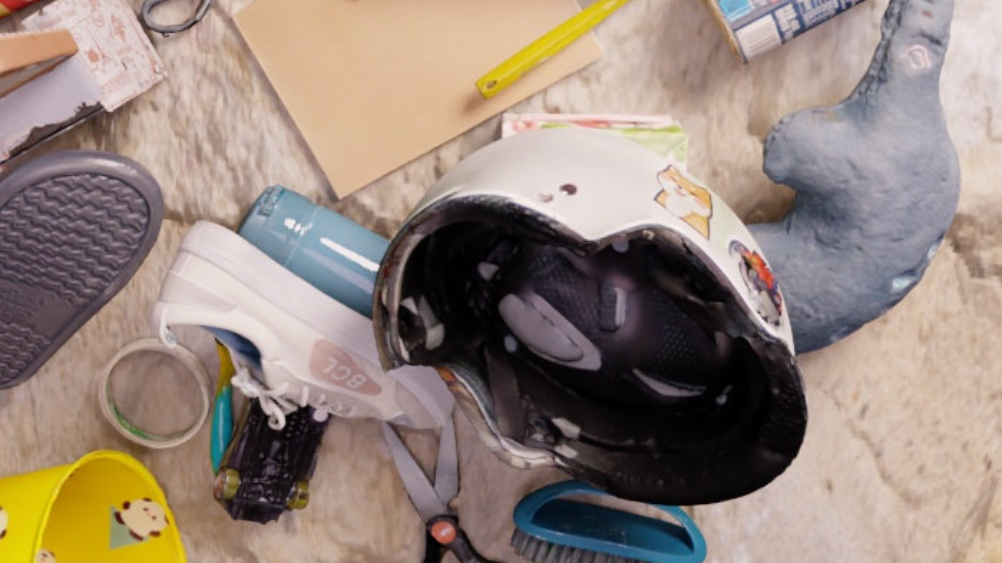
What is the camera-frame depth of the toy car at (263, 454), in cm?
97.7
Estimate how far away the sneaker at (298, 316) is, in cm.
89.3
